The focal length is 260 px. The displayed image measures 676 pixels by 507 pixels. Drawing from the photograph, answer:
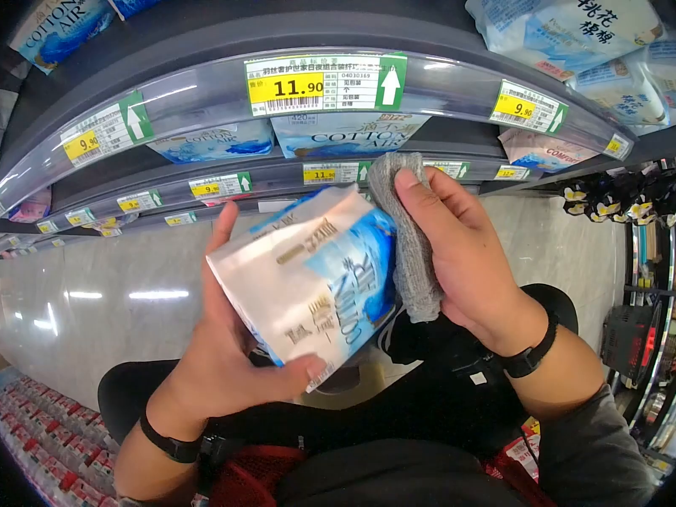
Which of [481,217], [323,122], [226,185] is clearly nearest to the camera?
[481,217]

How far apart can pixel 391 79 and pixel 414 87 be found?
1.7cm

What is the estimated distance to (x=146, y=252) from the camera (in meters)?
0.681

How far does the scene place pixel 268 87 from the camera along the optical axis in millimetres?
122

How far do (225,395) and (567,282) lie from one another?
136.1 centimetres

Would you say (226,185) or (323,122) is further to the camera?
(226,185)

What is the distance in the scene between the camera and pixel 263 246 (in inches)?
6.37

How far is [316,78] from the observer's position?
123 mm

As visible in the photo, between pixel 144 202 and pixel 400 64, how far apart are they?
400 millimetres

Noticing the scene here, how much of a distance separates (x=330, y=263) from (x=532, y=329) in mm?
172

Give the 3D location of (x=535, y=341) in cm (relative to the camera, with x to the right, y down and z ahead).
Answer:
(16.9, 7.8, 16.5)

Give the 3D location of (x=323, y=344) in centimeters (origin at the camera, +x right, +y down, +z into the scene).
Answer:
(-1.1, 6.8, 18.4)

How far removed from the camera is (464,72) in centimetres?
12.4

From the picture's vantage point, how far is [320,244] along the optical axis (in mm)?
167

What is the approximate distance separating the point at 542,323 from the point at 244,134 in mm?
345

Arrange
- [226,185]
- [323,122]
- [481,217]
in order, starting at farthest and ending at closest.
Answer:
[226,185] → [323,122] → [481,217]

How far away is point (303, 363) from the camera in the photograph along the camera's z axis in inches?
6.65

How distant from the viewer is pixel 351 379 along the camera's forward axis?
0.681m

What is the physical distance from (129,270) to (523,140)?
1.072m

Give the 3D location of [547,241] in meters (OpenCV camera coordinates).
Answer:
(0.878, -0.039, 0.829)

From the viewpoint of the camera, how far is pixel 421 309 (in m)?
0.177

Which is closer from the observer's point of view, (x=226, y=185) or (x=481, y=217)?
(x=481, y=217)
